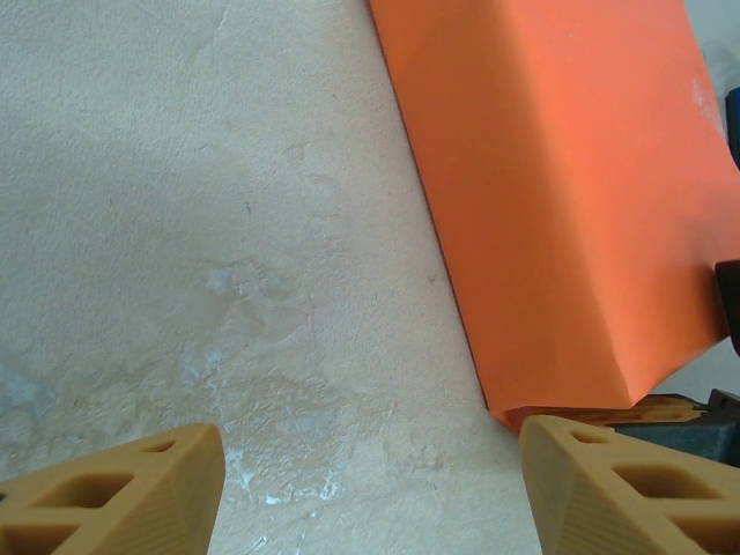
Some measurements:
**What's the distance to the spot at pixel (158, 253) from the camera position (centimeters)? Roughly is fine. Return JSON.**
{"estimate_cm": 15}

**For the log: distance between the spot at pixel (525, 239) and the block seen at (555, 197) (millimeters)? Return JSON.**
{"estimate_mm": 20}

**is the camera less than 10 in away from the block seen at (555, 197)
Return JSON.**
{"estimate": true}

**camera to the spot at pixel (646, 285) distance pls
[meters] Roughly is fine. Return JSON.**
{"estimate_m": 0.16}

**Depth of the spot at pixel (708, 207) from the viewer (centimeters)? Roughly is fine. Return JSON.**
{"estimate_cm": 20}

